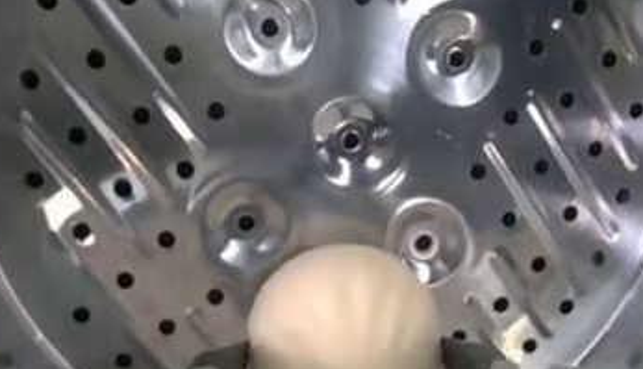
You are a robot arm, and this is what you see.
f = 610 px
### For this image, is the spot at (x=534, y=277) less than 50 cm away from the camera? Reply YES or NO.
YES

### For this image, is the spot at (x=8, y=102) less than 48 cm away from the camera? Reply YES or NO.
YES

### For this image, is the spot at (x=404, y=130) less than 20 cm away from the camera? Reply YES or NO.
NO

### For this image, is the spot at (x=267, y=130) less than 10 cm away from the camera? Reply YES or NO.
NO

